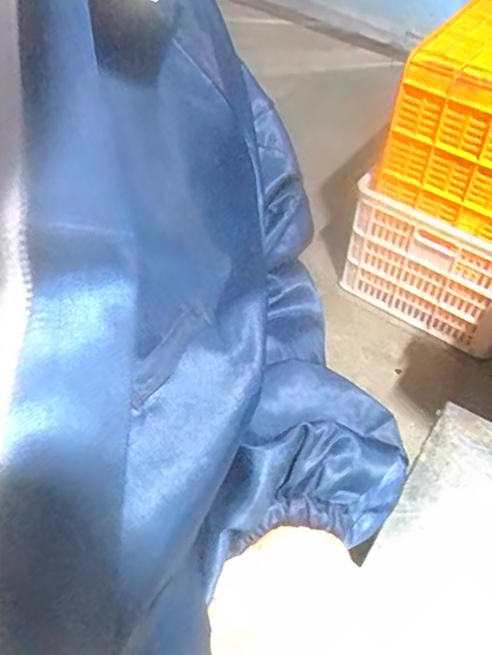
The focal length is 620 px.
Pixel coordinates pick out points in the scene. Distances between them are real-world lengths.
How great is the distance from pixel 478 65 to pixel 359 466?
1.072 metres

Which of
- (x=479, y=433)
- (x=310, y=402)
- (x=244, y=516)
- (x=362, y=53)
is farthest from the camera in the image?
(x=362, y=53)

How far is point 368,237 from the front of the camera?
142.5cm

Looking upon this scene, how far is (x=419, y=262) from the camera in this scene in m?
1.385

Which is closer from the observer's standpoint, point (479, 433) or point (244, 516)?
point (244, 516)

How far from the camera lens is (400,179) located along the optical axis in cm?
130.8

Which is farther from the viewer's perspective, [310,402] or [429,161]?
[429,161]

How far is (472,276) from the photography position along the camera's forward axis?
1327mm

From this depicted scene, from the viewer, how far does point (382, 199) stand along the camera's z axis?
1.330m

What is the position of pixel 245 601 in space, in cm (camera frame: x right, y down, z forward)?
(0.0, 11.9, 26.7)

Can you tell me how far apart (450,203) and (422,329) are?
35.4 cm

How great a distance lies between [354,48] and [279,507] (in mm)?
2735

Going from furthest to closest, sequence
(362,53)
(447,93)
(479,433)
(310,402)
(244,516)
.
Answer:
(362,53), (447,93), (479,433), (310,402), (244,516)

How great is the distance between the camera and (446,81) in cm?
113.8

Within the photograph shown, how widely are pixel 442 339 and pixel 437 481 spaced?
1.130 metres

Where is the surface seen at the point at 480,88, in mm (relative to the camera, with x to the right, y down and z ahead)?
(417, -425, 1106)

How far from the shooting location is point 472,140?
1.170 m

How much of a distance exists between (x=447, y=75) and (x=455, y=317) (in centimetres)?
53.4

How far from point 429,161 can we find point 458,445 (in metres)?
0.958

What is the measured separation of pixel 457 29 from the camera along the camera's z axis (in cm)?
123.0

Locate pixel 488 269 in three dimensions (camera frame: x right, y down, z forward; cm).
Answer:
(50.3, -12.0, 128.5)

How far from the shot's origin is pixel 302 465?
10.34 inches

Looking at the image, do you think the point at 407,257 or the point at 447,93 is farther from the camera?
the point at 407,257
